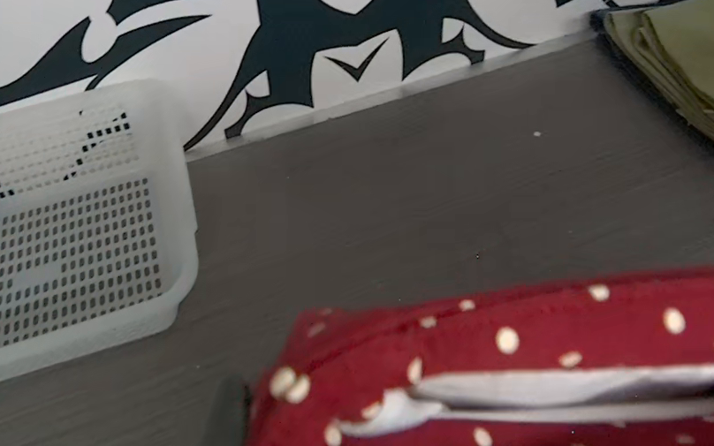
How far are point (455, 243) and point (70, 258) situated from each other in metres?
0.403

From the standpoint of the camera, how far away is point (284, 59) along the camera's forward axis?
69.0 centimetres

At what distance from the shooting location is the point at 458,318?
0.343 ft

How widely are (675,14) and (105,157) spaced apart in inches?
26.89

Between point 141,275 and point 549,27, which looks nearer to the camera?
point 141,275

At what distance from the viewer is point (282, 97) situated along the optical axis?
28.85 inches

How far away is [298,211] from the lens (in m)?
0.663

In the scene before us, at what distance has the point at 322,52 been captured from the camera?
705mm

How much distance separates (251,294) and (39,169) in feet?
0.927

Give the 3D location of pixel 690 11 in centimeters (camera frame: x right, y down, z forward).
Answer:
(38.5, -23.9, 74.3)

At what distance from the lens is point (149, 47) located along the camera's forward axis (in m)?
0.601

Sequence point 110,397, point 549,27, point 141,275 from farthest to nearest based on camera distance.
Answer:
point 549,27 > point 141,275 > point 110,397

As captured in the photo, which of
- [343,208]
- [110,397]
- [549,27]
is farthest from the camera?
[549,27]

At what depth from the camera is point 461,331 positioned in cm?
10.5

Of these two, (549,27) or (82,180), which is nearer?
(82,180)

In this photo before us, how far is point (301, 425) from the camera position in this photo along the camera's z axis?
87mm

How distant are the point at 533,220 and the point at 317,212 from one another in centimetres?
21.8

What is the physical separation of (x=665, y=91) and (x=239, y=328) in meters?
0.527

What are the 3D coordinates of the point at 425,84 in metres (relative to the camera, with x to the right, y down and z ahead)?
(0.088, -0.175, 0.796)

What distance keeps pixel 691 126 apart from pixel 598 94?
0.095 meters

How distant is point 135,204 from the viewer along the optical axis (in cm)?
65.3

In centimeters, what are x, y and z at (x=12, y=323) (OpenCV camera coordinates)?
(-34.4, 9.5, 57.5)

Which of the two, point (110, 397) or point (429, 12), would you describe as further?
point (429, 12)
